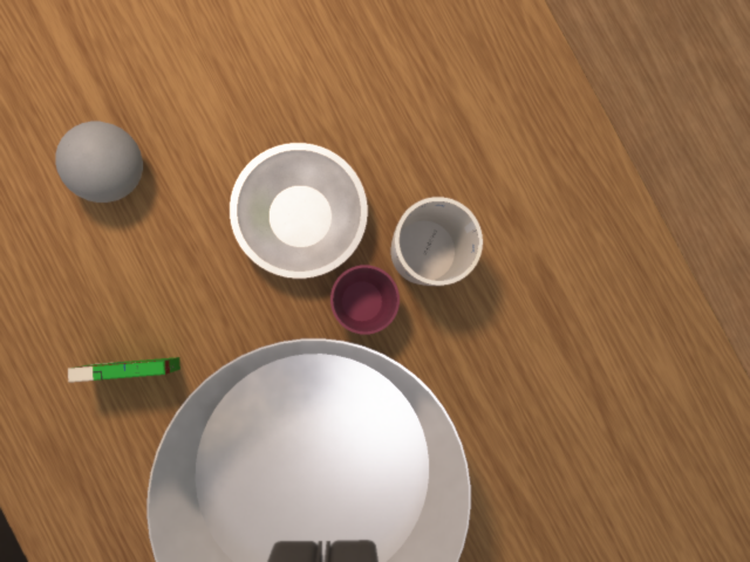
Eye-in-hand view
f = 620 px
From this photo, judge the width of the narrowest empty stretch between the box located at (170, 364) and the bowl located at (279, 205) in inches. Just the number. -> 3.5
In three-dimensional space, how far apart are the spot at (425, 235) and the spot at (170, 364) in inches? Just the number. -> 8.3
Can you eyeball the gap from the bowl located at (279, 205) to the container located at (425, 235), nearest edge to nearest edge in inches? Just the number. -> 0.8
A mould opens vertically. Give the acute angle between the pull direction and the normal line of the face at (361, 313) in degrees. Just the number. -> 0
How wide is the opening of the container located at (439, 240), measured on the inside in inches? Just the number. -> 2.2
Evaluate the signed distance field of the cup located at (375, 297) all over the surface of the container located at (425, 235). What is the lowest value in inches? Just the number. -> 0.3
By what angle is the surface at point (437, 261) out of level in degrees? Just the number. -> 0
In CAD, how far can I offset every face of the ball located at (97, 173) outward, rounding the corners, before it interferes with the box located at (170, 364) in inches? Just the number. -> 4.5
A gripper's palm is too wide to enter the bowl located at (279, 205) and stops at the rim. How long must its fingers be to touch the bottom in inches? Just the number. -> 1.0
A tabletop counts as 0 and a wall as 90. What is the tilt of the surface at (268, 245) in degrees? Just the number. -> 40
